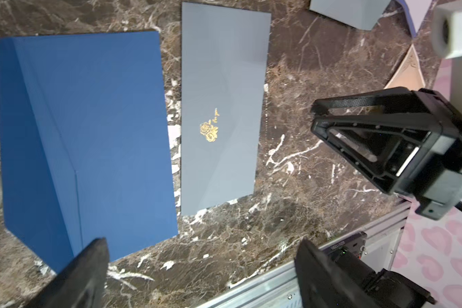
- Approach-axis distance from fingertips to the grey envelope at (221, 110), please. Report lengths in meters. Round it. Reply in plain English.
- Along the tool axis, the grey envelope at (221, 110) sits beyond the tool tip by 0.18 meters.
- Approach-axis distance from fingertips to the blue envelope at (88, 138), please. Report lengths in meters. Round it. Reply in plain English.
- Along the tool axis, the blue envelope at (88, 138) sits beyond the tool tip by 0.12 meters.
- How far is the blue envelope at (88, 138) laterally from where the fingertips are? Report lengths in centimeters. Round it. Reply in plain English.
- The lateral offset of the blue envelope at (88, 138) from the gripper fingertips is 10 centimeters to the left.
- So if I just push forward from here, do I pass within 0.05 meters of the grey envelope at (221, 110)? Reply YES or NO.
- YES
